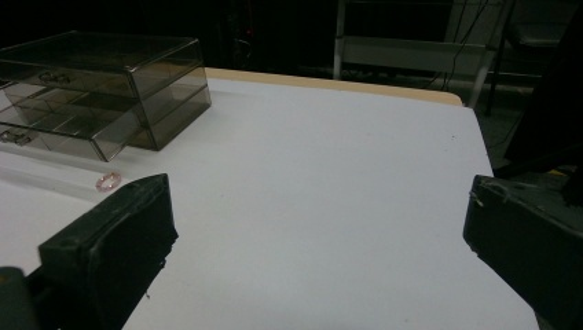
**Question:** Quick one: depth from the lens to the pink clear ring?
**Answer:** 32.8 centimeters

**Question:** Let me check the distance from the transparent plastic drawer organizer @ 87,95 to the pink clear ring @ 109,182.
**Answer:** 11.1 centimeters

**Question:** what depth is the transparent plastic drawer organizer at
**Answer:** 35.1 centimeters

